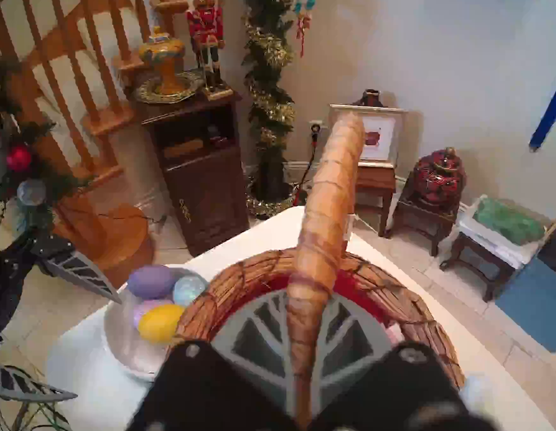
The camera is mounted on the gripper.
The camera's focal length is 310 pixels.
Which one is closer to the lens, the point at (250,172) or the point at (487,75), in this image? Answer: the point at (487,75)
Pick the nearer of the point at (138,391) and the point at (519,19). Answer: the point at (138,391)
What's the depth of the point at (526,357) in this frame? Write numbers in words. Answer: one thousand thirty-two millimetres
